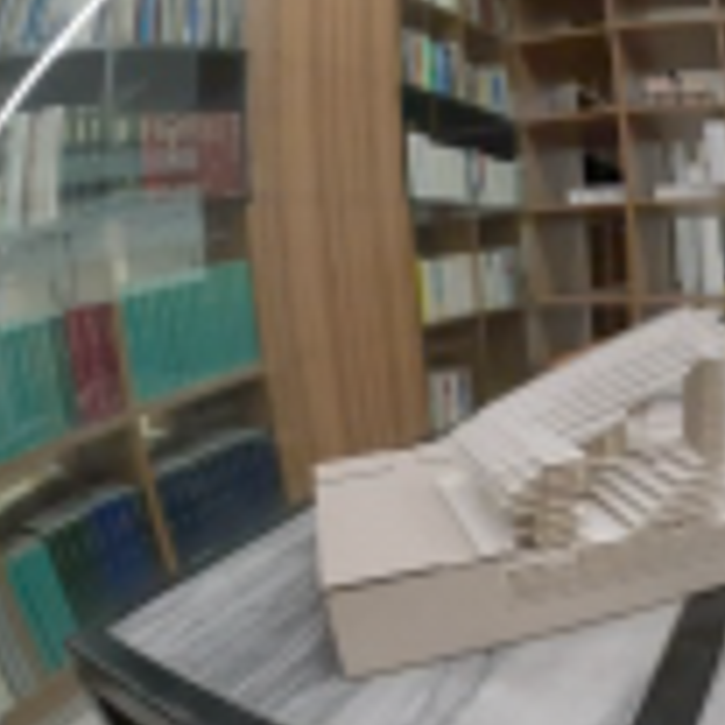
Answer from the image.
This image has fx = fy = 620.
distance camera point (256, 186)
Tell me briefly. It's roughly 5.9 feet from the lens.
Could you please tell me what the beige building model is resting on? The beige building model is resting on a table.
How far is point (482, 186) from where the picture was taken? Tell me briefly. The camera is 9.3 feet from point (482, 186).
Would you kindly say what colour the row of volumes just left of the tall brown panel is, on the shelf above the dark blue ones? Those volumes are teal green.
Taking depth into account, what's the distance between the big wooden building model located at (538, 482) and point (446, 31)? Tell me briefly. About 9.4 feet, straight-line.
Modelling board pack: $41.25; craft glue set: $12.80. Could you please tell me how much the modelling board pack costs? The modelling board pack costs $41.25.
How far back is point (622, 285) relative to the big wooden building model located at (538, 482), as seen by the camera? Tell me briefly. 10.8 feet, approximately.
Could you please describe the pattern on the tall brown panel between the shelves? The panel has a vertical wood-grain pattern.
